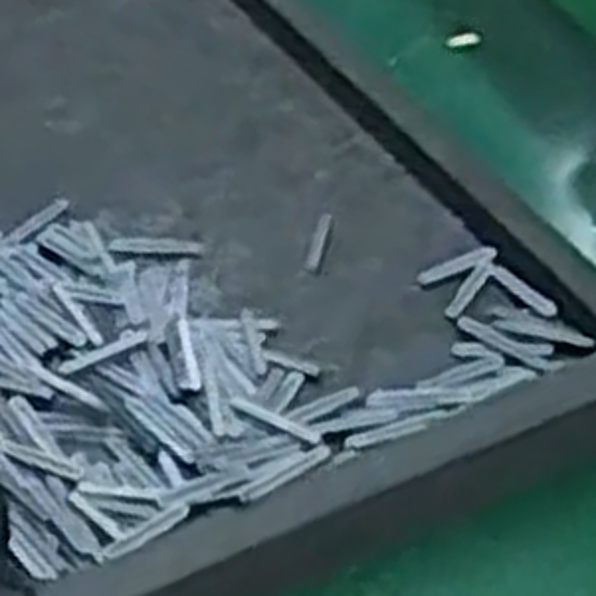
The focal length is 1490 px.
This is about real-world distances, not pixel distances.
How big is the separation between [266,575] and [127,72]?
16.8 cm

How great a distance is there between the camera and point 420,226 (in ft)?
1.18

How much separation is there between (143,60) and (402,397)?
143 millimetres

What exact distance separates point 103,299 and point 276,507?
0.07 meters

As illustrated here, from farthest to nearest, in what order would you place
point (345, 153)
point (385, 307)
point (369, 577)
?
point (345, 153), point (385, 307), point (369, 577)

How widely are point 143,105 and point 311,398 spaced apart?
112mm

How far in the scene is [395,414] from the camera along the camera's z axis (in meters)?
0.31

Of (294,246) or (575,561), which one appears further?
(294,246)

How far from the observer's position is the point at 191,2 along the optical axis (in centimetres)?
43.4

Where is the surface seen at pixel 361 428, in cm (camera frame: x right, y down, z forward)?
(1.3, 2.7, 31.0)

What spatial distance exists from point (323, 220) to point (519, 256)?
0.05 m

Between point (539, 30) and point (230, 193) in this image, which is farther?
point (539, 30)

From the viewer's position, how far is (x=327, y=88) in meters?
0.40

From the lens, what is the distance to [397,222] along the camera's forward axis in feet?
1.19

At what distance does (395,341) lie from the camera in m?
0.33

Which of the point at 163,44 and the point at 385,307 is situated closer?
the point at 385,307

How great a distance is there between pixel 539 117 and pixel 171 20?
4.23 inches

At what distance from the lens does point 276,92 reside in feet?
1.31

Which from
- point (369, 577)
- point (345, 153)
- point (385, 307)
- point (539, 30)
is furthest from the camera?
point (539, 30)

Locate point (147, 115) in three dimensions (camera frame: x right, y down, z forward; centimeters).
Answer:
(-3.9, -4.8, 38.7)

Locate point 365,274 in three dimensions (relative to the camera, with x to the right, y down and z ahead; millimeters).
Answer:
(15, -6, 348)

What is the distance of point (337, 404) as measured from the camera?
31.5 centimetres

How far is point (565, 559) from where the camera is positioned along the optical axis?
0.999 ft
